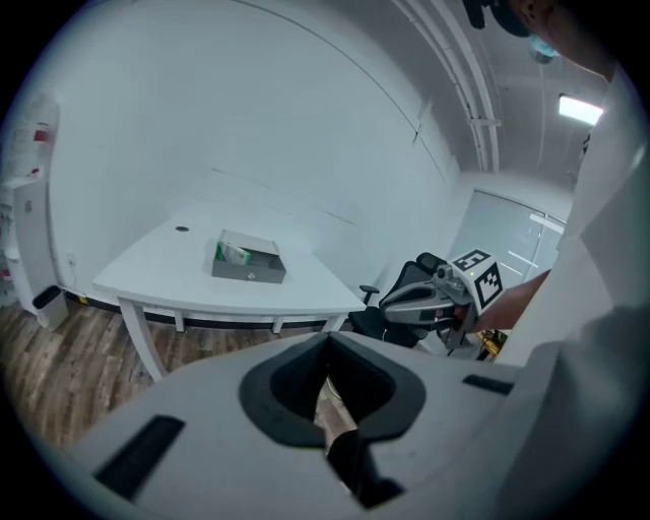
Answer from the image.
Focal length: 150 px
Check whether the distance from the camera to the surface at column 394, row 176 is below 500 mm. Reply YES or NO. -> NO
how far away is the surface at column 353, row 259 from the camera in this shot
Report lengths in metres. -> About 1.290 m
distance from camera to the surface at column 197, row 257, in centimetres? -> About 42.6 cm
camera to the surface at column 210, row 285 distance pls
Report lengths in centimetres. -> About 35.4 cm
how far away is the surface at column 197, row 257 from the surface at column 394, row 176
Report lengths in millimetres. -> About 1413 mm
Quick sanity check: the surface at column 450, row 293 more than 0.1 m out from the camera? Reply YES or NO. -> YES
